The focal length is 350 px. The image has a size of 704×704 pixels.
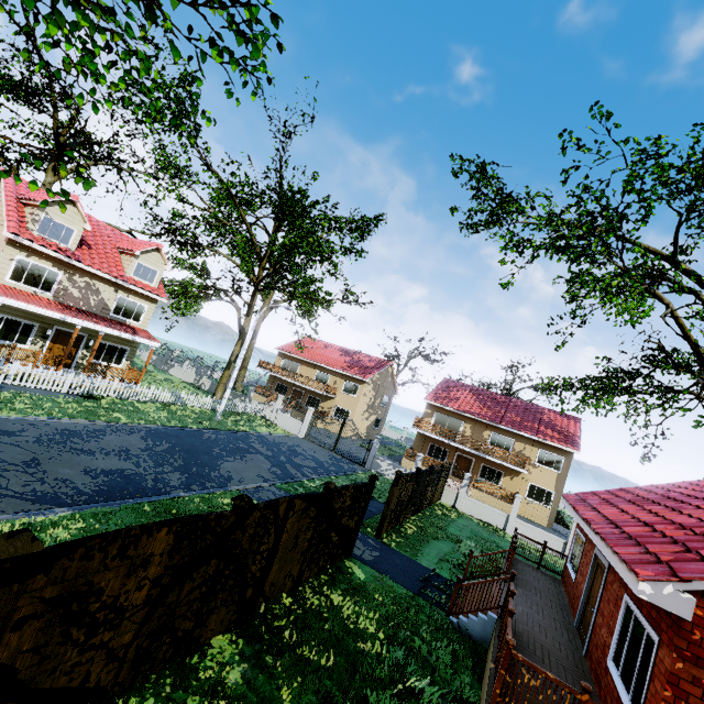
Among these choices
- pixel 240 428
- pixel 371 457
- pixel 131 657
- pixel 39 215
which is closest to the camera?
pixel 131 657

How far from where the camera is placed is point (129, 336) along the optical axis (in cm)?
2091

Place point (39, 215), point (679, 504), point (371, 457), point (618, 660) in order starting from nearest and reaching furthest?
point (618, 660)
point (679, 504)
point (39, 215)
point (371, 457)

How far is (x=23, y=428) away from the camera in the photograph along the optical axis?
1215cm

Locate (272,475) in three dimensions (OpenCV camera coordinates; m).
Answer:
(-3.78, 5.87, 16.70)

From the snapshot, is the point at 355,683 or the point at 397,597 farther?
the point at 397,597

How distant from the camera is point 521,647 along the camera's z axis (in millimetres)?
7863

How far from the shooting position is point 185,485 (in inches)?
484

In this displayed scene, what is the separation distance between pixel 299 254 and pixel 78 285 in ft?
41.2

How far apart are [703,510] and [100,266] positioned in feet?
89.2

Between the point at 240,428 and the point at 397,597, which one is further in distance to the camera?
the point at 240,428

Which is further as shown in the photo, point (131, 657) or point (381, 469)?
point (381, 469)

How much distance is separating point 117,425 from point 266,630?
42.7ft

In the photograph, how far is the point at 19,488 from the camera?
8727mm

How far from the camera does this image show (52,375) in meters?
17.0

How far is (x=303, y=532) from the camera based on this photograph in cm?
802

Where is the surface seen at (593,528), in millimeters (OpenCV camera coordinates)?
(5589, 4087, 8148)

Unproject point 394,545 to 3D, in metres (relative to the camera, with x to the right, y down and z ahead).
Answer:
(1.57, 7.17, 13.08)

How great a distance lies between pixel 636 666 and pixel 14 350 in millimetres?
24175

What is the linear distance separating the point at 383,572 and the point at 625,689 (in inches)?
236

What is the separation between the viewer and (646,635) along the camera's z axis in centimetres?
596

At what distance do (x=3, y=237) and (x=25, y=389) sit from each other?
784 cm

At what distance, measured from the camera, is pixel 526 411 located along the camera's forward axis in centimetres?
3406
